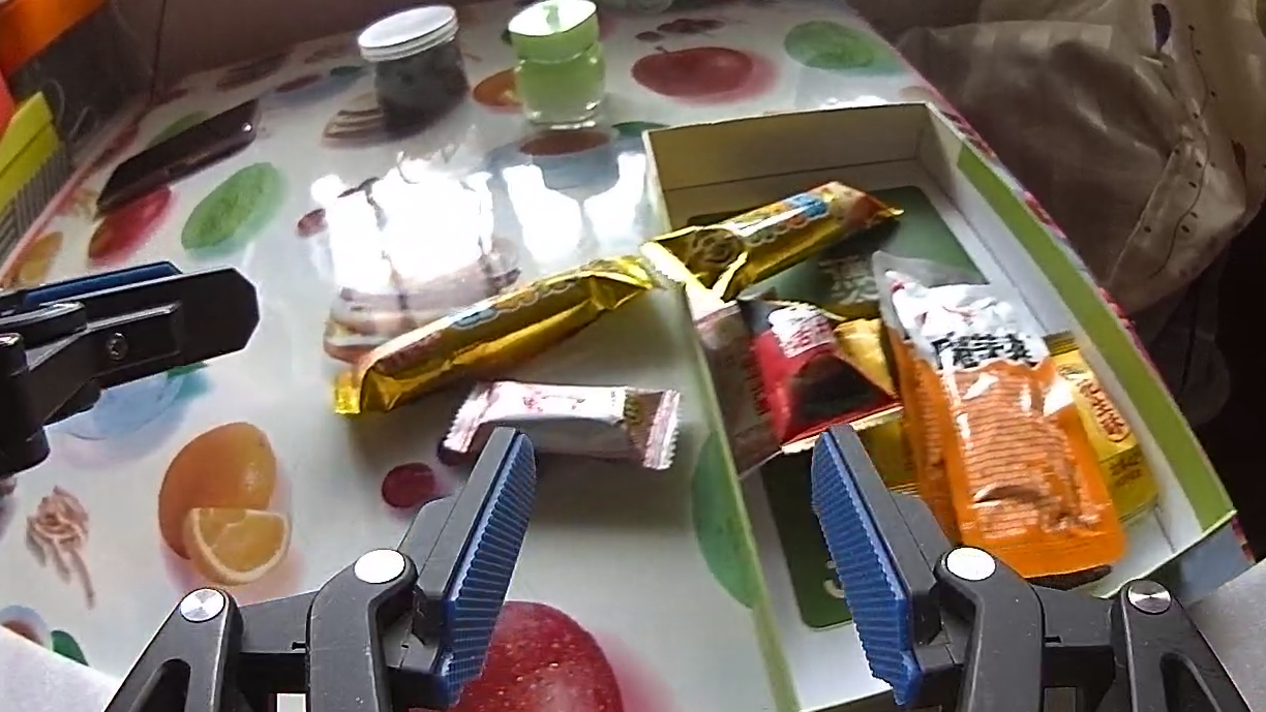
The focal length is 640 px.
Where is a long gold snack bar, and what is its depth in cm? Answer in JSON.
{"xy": [730, 255], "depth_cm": 21.1}
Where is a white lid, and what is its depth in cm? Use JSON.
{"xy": [425, 27], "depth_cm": 37.6}
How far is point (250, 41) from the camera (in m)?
0.58
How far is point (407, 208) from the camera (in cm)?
32.4
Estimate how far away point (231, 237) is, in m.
0.32
